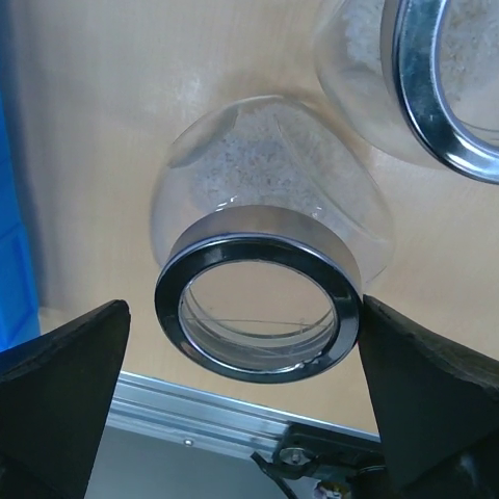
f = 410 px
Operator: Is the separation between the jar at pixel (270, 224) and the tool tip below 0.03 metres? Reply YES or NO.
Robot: NO.
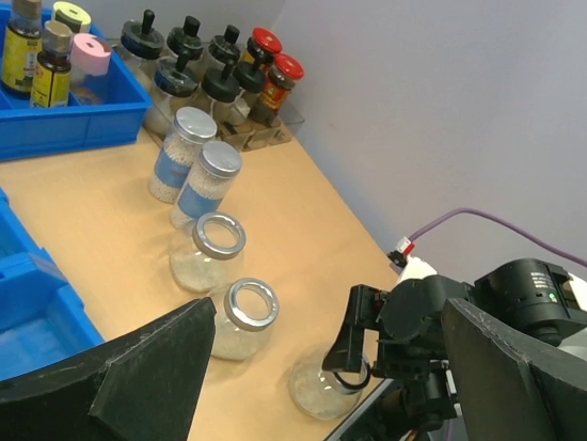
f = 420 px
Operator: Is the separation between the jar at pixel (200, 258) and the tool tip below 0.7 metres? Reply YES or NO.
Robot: YES.
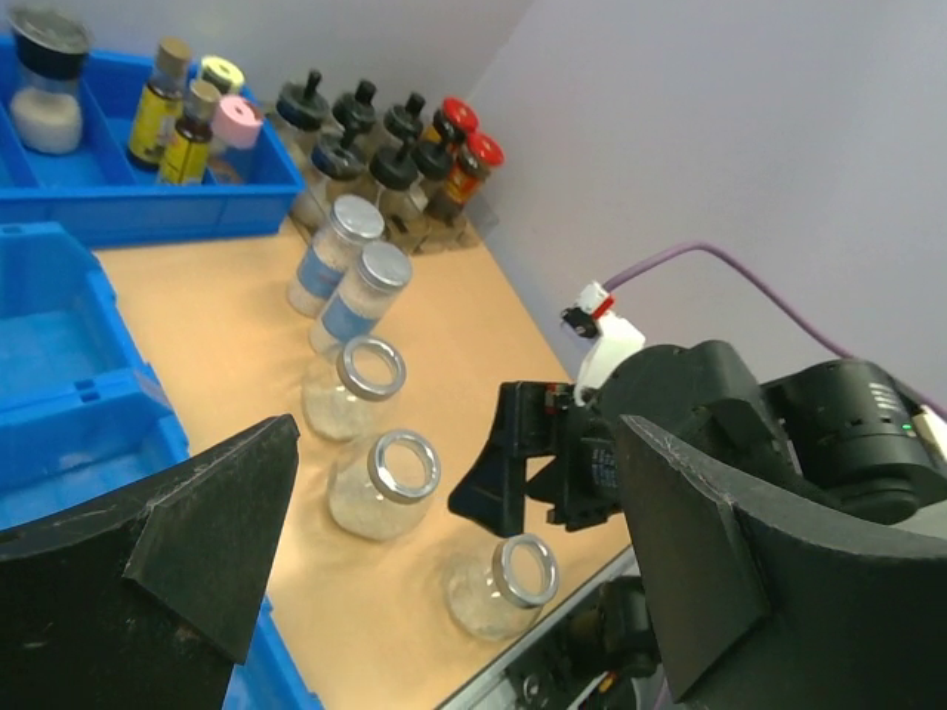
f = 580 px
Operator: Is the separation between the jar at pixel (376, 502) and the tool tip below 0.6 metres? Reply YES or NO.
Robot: YES.
